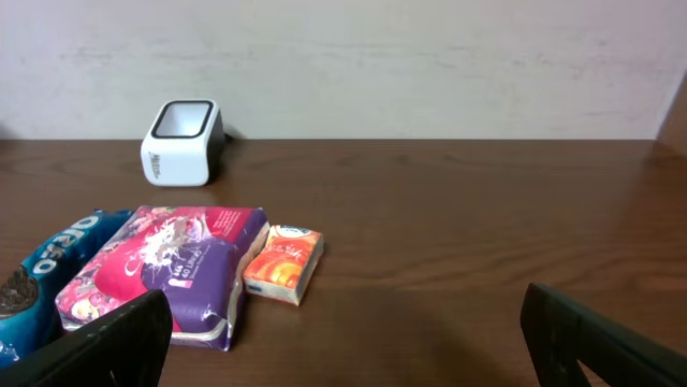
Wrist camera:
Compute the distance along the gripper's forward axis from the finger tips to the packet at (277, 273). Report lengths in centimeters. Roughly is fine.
Roughly 16 cm ahead of the tips.
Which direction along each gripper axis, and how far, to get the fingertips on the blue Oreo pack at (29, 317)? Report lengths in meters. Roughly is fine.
Move 0.23 m left, 0.12 m down and 0.12 m forward.
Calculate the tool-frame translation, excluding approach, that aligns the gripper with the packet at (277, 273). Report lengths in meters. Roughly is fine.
To center the packet at (277, 273) on the tool axis, the gripper moves 0.05 m left and 0.11 m down.
